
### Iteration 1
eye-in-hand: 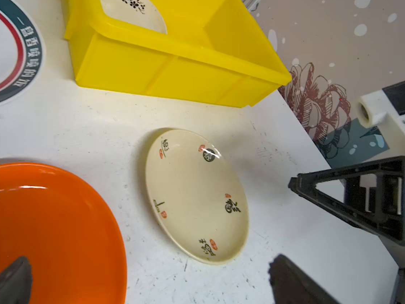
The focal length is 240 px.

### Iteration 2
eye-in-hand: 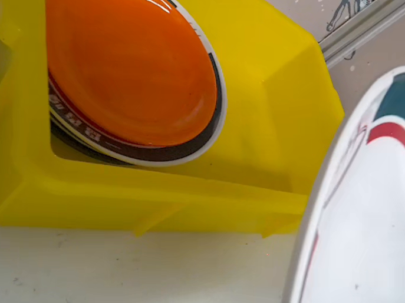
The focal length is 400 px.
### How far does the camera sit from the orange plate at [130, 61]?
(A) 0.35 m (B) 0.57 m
(A)

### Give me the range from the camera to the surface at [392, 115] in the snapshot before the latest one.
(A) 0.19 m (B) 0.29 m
(B)

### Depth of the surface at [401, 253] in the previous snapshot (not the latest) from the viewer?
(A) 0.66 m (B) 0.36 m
(A)

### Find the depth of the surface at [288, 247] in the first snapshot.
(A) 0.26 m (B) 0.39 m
(B)

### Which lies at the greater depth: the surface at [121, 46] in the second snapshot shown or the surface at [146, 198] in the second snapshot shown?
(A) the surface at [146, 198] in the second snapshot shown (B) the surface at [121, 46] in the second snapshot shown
(B)

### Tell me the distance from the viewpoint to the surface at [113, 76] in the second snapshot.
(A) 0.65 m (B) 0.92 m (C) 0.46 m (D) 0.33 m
(D)

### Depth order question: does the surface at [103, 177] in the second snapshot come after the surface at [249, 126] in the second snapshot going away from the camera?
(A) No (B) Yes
(A)

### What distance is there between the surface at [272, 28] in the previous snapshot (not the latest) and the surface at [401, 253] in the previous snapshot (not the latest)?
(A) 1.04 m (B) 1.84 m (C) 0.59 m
(C)

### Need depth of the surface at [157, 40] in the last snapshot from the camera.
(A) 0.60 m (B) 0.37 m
(B)

